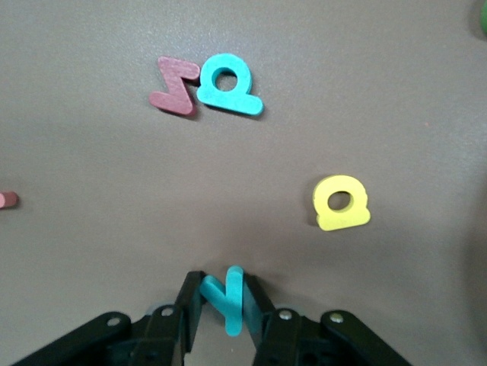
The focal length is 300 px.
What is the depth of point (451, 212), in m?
0.139
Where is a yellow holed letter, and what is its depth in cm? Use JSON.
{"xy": [355, 215], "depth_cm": 13.8}
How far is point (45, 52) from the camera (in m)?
0.152
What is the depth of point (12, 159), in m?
0.160
